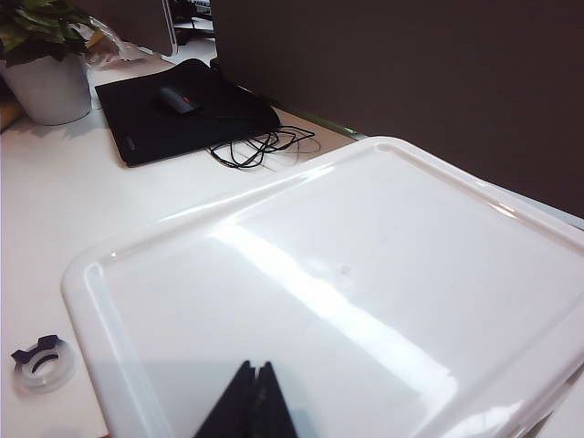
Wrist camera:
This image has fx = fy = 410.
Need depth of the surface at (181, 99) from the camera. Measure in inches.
29.9 in from the camera.

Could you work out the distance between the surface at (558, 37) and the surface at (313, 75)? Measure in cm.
Around 35.9 cm.

